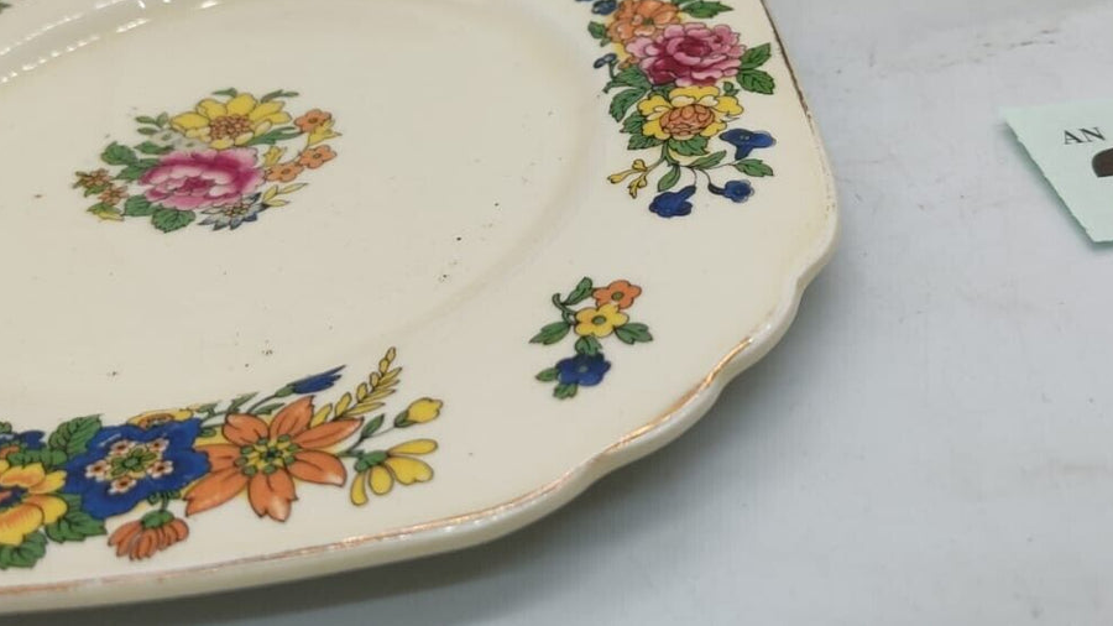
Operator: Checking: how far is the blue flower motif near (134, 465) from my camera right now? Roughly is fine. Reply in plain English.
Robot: From the lens, the blue flower motif near (134, 465) is about 285 millimeters away.
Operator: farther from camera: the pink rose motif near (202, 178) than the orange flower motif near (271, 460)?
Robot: yep
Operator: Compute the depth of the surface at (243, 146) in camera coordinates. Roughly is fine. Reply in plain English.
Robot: In camera coordinates, the surface at (243, 146) has a depth of 370 millimeters.
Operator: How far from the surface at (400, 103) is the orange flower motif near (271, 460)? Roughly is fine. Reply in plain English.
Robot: From the orange flower motif near (271, 460) to the surface at (400, 103) it is 103 millimeters.
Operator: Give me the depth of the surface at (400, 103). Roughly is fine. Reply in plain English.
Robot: The surface at (400, 103) sits 373 millimeters from the camera.
